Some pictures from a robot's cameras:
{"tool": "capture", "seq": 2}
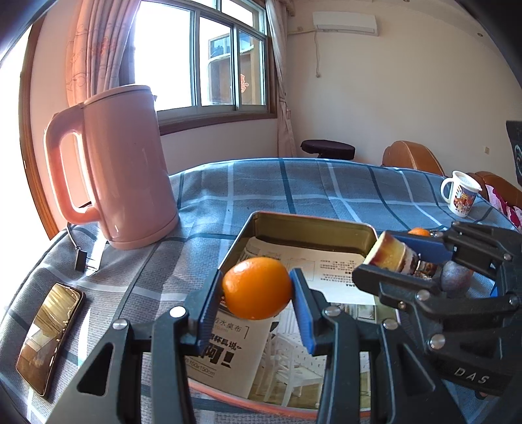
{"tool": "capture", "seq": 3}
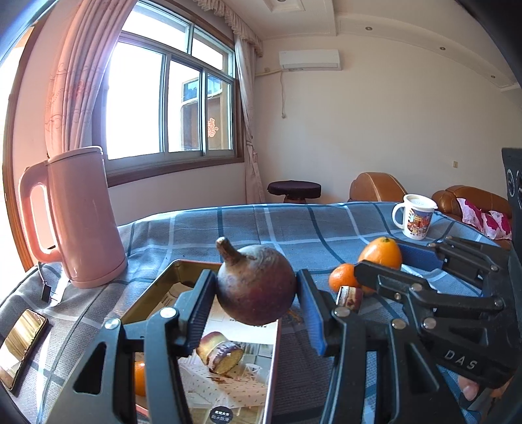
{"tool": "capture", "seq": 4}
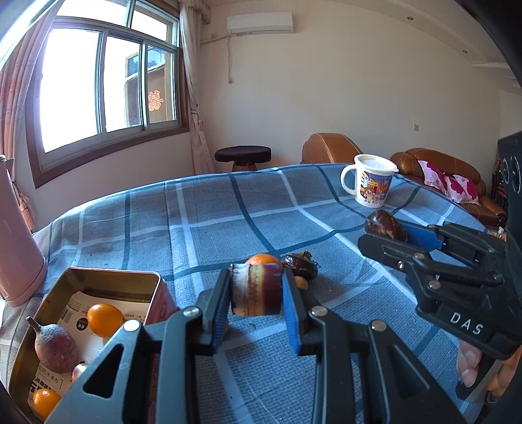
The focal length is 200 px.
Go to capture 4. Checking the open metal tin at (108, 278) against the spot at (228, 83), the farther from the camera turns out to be the spot at (228, 83).
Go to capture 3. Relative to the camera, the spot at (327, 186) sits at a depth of two hundred forty-one centimetres.
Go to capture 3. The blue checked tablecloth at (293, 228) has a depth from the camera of forty-two centimetres.
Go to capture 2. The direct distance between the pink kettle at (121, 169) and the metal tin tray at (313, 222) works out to twenty-six centimetres.
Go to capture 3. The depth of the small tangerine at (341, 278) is twenty-four centimetres.
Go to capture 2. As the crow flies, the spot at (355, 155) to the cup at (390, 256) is two hundred fifty-three centimetres.
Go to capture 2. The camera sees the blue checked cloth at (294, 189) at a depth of thirty-six centimetres.
